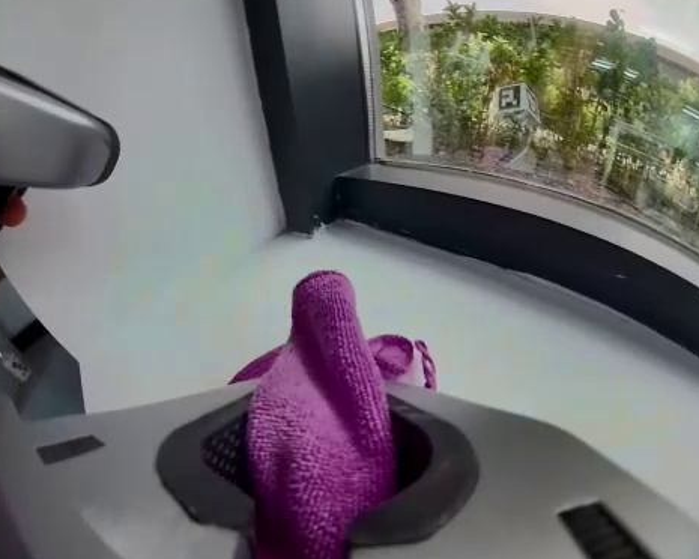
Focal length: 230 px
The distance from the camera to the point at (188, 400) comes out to 6.7cm.
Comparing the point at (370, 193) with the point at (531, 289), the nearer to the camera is the point at (531, 289).
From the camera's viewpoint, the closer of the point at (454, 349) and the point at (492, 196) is the point at (454, 349).
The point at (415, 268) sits 18.5cm from the camera.
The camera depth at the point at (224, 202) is 17.8cm.
